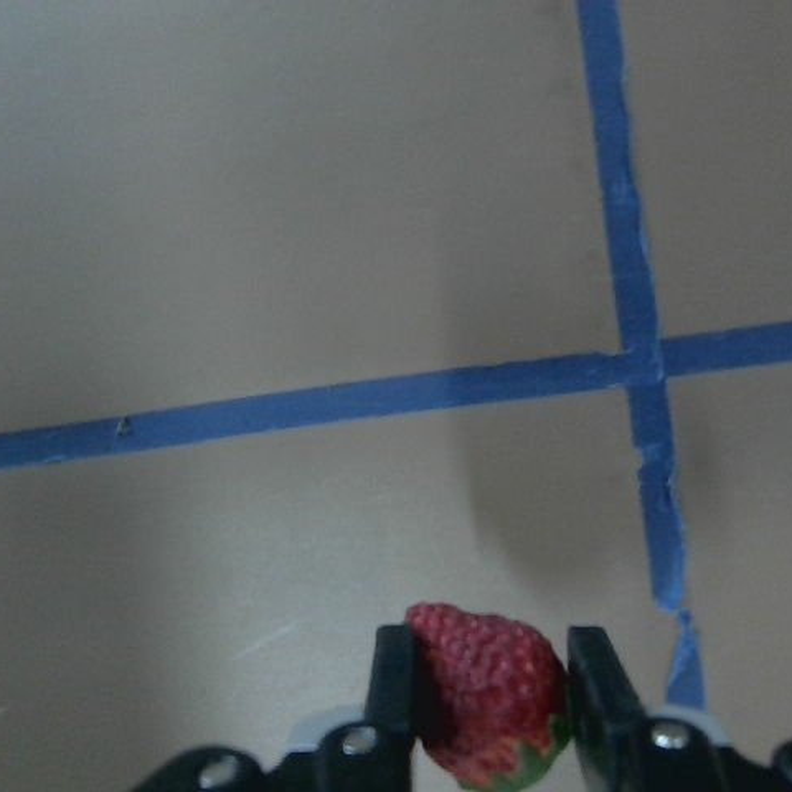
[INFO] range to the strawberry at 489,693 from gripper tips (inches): 0.7
